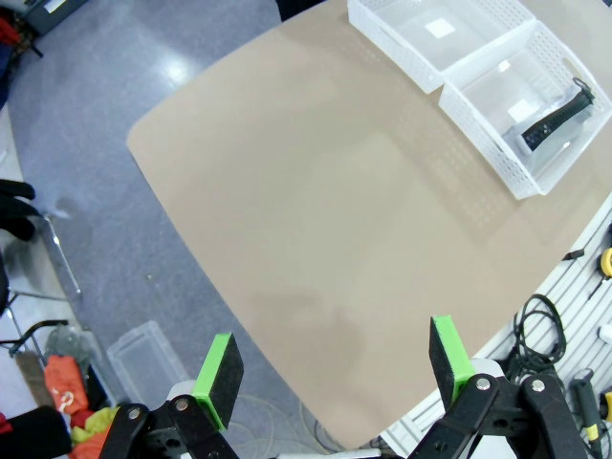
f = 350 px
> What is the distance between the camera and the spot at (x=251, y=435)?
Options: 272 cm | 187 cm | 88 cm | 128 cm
128 cm
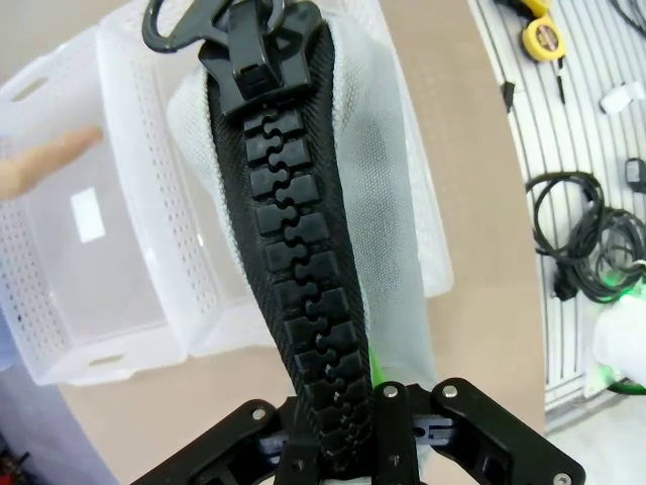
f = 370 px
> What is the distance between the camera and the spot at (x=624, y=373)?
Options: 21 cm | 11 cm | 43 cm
43 cm
